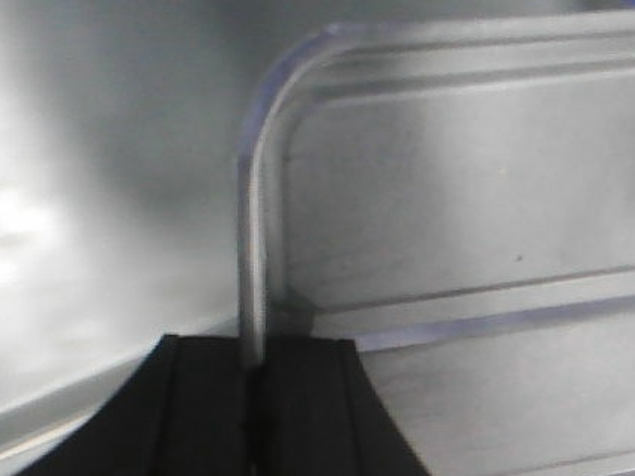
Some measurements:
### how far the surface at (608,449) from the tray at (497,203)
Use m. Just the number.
0.064

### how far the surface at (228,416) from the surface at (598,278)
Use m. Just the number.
0.090

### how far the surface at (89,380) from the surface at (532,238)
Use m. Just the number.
0.175

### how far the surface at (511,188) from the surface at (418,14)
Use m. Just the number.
0.161

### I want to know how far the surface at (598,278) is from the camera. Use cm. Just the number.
15.3

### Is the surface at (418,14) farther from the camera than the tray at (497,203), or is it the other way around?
surface at (418,14)

